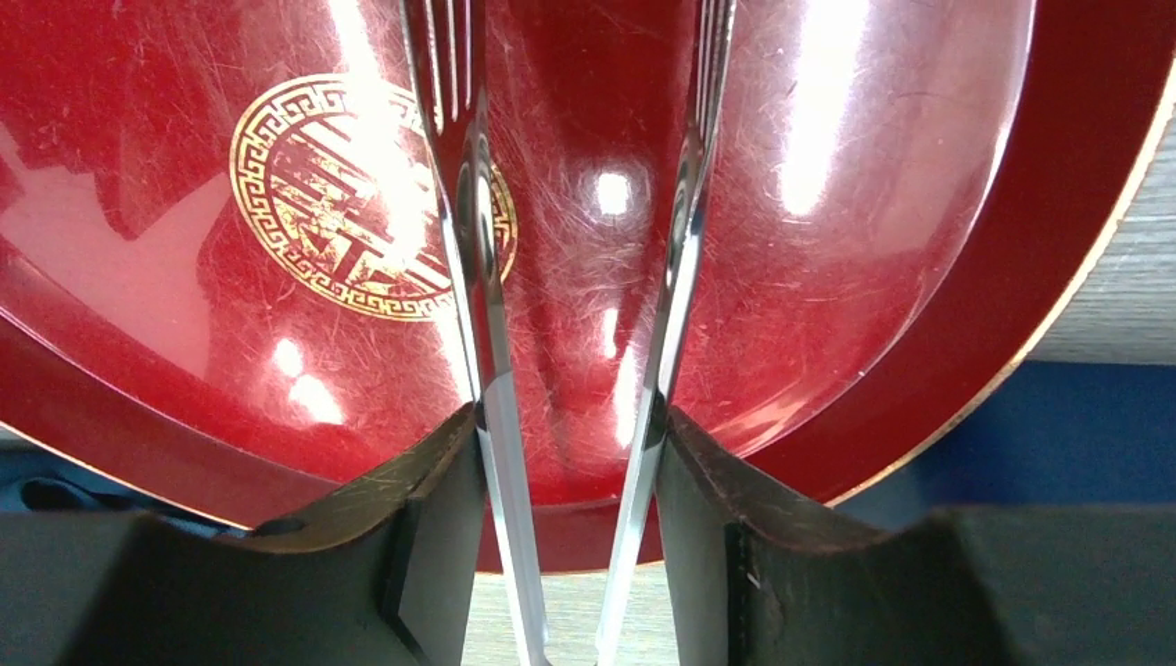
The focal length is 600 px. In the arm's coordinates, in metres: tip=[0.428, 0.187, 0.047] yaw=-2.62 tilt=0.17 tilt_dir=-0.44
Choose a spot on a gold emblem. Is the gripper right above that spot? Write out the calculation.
Gold emblem: pixel (329, 163)
Spot straight below the gripper: (580, 332)
Error right in the image: about -0.058 m
Error up in the image: about 0.052 m
Image right, in the arm's axes = (cos(yaw), sin(yaw)) = (cos(-2.62), sin(-2.62)) = (-0.867, -0.498)
Image up, in the arm's axes = (-sin(yaw), cos(yaw)) = (0.498, -0.867)
Move = error right * image right + error up * image up = -0.058 * (-0.867, -0.498) + 0.052 * (0.498, -0.867) = (0.076, -0.016) m
Goal = tip + move = (0.428, 0.187) + (0.076, -0.016) = (0.504, 0.171) m
Length of the move = sqrt(0.076^2 + (-0.016)^2) = 0.078 m
Lined up (within 0.02 m)? 0.078 >= 0.02, so no
